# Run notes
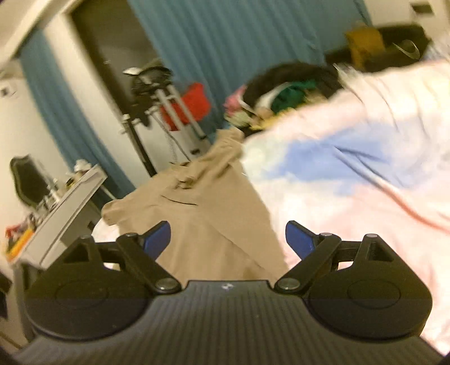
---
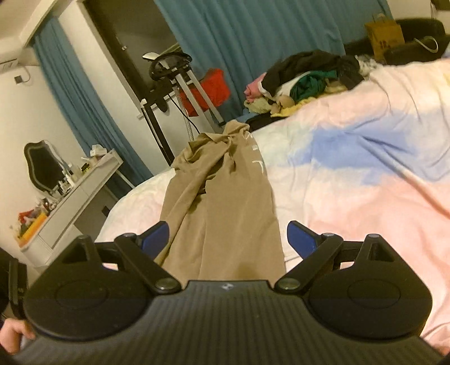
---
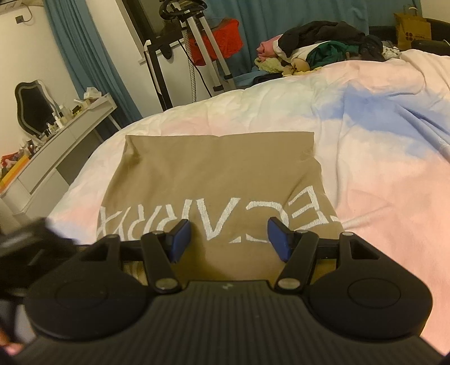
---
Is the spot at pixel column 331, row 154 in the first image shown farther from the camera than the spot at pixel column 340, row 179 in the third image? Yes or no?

yes

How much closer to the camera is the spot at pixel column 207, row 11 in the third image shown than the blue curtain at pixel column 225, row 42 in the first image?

21.9 centimeters

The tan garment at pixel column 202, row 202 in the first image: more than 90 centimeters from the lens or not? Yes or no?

no

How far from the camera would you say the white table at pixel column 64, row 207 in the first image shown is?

109.3 centimeters

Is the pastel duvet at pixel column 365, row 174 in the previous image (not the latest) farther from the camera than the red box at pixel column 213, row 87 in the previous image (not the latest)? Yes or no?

no

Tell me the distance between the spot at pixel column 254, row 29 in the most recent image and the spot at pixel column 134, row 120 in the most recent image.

124.7 centimeters

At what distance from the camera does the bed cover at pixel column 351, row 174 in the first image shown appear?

30.2 centimeters

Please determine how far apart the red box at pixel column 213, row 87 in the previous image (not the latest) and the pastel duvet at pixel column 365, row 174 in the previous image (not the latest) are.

103.5 centimeters

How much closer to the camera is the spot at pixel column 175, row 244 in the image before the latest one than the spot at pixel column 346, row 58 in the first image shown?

88.1 centimeters

